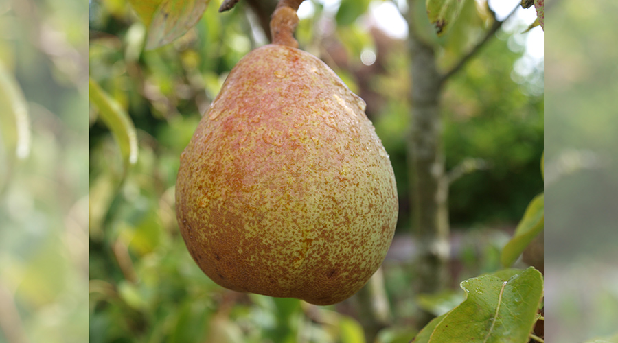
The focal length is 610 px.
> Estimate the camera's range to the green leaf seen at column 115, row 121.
approx. 29 centimetres
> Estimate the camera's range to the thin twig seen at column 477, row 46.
approx. 37 centimetres
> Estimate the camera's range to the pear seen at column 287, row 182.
approx. 21 centimetres
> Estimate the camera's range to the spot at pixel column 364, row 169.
approx. 21 centimetres
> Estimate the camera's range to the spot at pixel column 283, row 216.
approx. 20 centimetres
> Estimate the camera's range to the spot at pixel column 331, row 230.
approx. 21 centimetres
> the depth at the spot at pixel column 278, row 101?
approx. 22 centimetres
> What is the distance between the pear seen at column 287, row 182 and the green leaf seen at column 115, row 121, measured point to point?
approx. 12 centimetres
